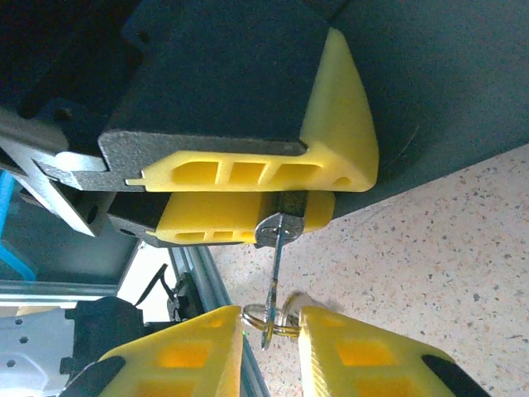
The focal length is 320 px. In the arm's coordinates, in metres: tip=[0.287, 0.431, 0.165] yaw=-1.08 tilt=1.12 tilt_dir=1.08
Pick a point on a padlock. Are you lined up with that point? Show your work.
Padlock: at (277, 229)
Spot straight below the gripper: (470, 326)
Offset right in the image ≈ 0.004 m
Offset up in the image ≈ 0.027 m
Image right, in the arm's axes = (cos(yaw), sin(yaw)) = (cos(-1.08), sin(-1.08)) = (0.471, -0.882)
Image up, in the arm's axes = (-sin(yaw), cos(yaw)) = (0.882, 0.471)
Move = offset right × image right + offset up × image up = 0.004 × (0.471, -0.882) + 0.027 × (0.882, 0.471) = (0.026, 0.009) m
Target = tip + move = (0.287, 0.431) + (0.026, 0.009) = (0.313, 0.440) m
Length of the move = √(0.026² + 0.009²) = 0.028 m
Lined up (within 0.02 m)? 0.028 ≥ 0.02, so no
